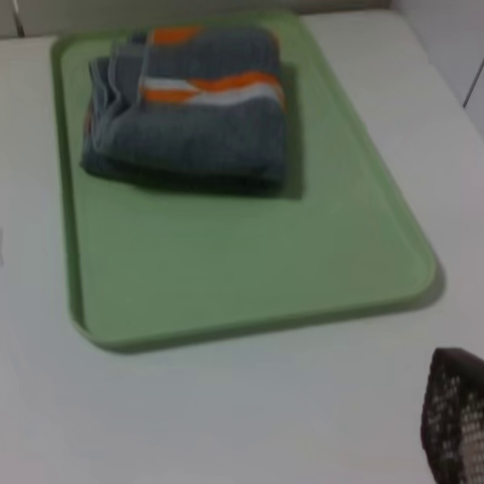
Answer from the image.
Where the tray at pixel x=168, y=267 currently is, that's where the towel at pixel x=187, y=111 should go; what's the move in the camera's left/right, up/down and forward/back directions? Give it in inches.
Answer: left by 0.6 inches, down by 4.8 inches, back by 1.2 inches
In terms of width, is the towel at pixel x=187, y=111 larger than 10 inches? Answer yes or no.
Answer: no
